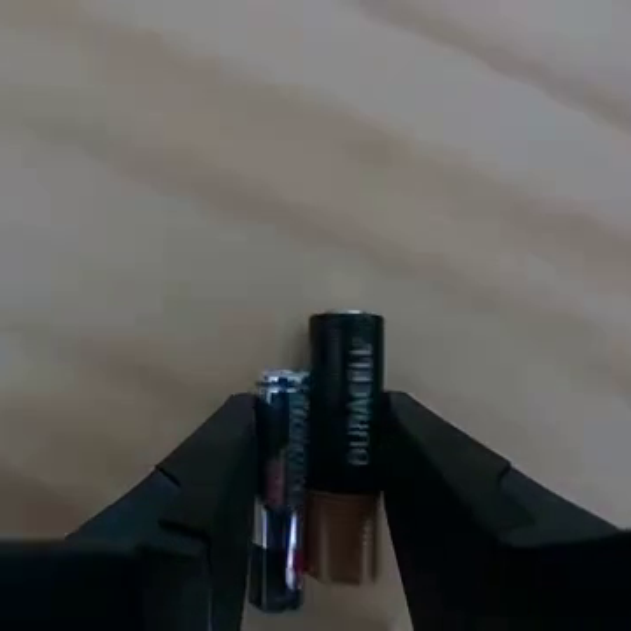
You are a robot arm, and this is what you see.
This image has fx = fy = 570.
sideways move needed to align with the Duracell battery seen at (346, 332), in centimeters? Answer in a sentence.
The horizontal offset in the image from the tool tip to the Duracell battery seen at (346, 332) is 0.6 cm right.
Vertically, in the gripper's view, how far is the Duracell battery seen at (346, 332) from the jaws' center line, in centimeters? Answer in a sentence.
In the gripper's frame, the Duracell battery seen at (346, 332)'s up/down displacement from the approach line is 1.7 cm up.
